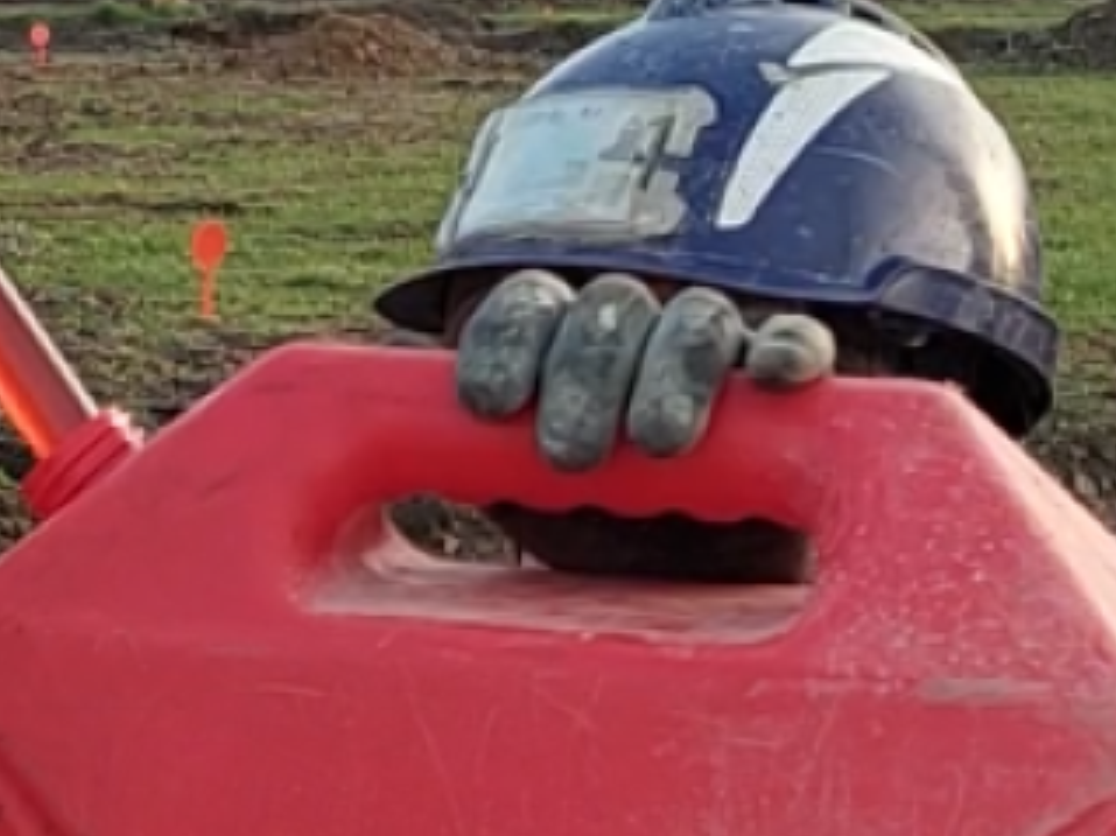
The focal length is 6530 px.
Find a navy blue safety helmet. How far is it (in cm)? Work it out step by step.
Pixel: (767, 183)
Edge pixels: (481, 134), (1030, 229)
Size in pixels = √((1030 − 481)² + (229 − 134)²) = 557 px
Physical size ≈ 21.8 cm
Distance = focal length × physical size ÷ size in pixels = 6530 × 21.8 ÷ 557 = 255.6 cm
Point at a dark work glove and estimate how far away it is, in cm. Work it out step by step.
Pixel: (620, 362)
Edge pixels: (453, 365), (827, 362)
Size in pixels = √((827 − 453)² + (365 − 362)²) = 374 px
Physical size ≈ 12.5 cm
Distance = focal length × physical size ÷ size in pixels = 6530 × 12.5 ÷ 374 = 218.2 cm
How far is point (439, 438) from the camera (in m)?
2.21
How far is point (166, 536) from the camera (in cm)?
218.3
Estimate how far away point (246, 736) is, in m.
2.15
